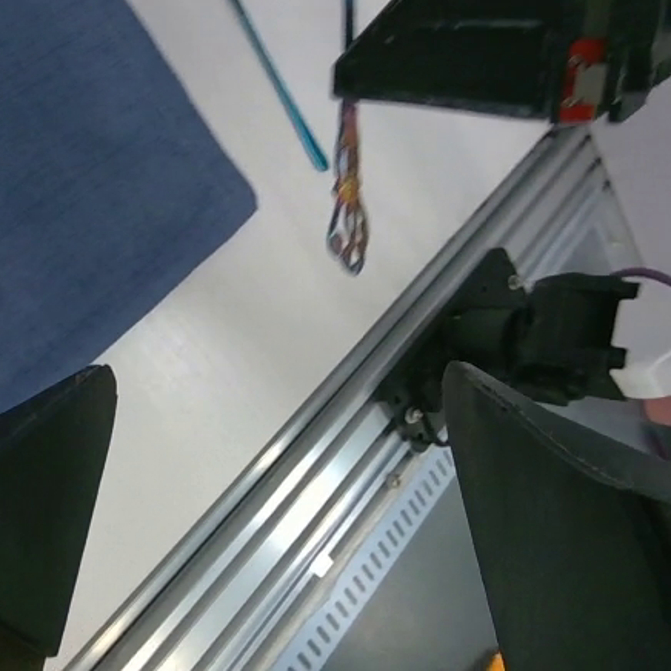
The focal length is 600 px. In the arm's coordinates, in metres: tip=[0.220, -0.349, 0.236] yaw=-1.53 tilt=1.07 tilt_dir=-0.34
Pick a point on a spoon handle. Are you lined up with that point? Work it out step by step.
Spoon handle: pixel (307, 139)
Going straight down, the gripper lands at: (55, 363)
Error right in the image ~ 0.171 m
Error up in the image ~ 0.159 m
Image right, in the arm's axes = (cos(yaw), sin(yaw)) = (cos(-1.53), sin(-1.53)) = (0.041, -0.999)
Image up, in the arm's axes = (-sin(yaw), cos(yaw)) = (0.999, 0.041)
Move = error right * image right + error up * image up = 0.171 * (0.041, -0.999) + 0.159 * (0.999, 0.041) = (0.166, -0.164) m
Goal = tip + move = (0.220, -0.349) + (0.166, -0.164) = (0.386, -0.513) m
Distance to move = sqrt(0.166**2 + (-0.164)**2) = 0.233 m
Lined up (within 0.02 m)? 0.233 >= 0.02, so no
